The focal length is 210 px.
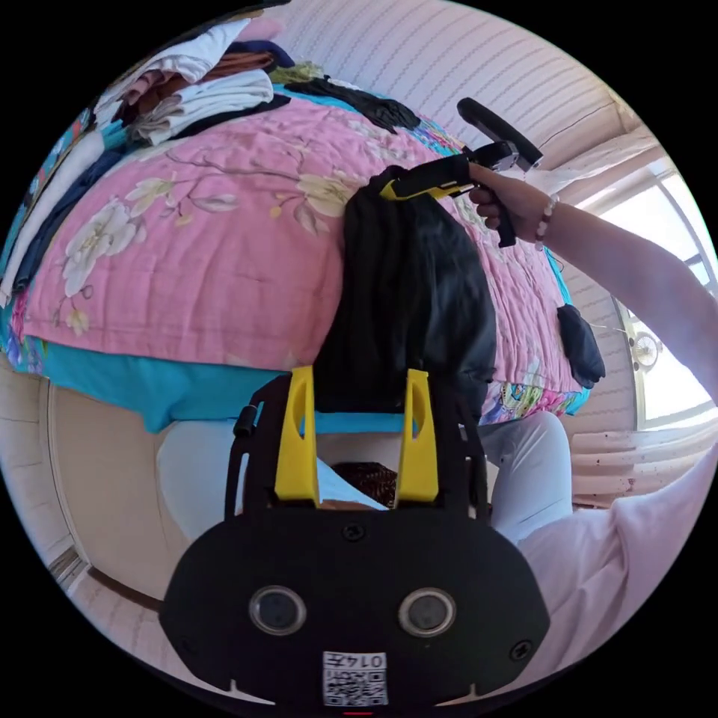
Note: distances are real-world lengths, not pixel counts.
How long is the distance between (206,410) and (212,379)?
0.115 feet

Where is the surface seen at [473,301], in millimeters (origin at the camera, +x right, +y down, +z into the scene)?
(147, -87, 248)

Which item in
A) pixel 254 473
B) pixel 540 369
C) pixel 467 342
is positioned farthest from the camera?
pixel 540 369

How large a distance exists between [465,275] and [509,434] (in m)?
0.471

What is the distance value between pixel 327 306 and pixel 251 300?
0.232ft

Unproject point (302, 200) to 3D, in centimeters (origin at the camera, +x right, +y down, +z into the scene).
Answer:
(-7.0, -19.6, 19.7)

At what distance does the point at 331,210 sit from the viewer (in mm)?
211

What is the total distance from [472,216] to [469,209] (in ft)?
0.110

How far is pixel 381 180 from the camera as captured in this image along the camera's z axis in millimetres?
204

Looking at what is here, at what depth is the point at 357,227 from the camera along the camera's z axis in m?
0.198

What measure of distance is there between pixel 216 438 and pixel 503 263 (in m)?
0.621

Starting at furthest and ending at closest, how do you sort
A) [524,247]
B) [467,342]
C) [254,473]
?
1. [524,247]
2. [467,342]
3. [254,473]

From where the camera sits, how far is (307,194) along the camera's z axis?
0.201m

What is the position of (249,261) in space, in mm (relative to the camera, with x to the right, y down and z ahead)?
(-104, -97, 164)

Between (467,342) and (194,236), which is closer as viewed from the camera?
(194,236)

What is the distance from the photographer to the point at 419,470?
0.067 m

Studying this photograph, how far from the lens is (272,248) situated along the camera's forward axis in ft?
0.574

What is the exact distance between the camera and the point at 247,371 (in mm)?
169

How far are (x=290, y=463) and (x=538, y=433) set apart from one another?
23.26 inches

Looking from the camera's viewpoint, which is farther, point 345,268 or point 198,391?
point 345,268

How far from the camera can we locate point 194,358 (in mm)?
146

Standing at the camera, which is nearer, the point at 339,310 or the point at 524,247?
the point at 339,310

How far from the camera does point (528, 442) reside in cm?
40.0
